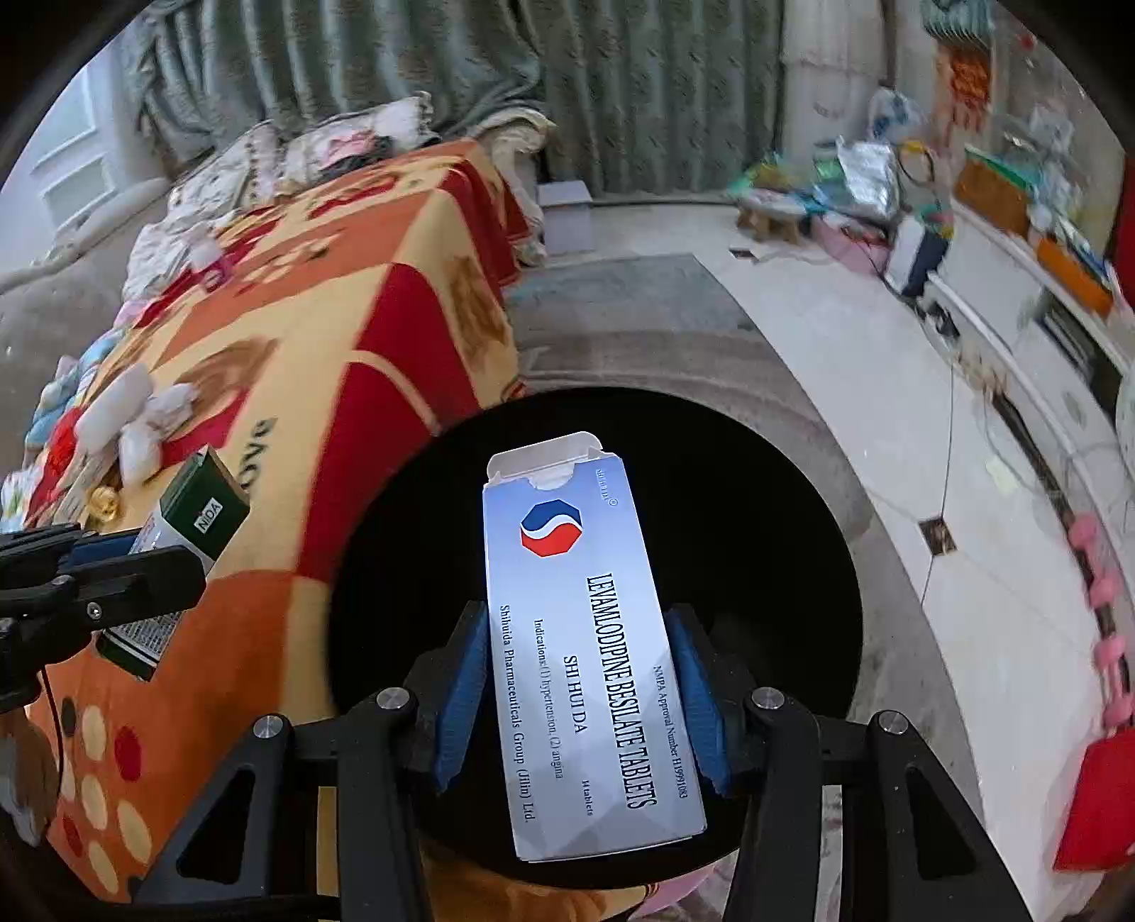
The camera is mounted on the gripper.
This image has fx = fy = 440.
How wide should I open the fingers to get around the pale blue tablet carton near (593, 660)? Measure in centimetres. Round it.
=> 4 centimetres.
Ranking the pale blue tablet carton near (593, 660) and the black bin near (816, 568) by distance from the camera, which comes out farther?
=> The black bin.
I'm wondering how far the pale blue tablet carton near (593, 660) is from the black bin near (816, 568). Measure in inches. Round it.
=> 4 inches.
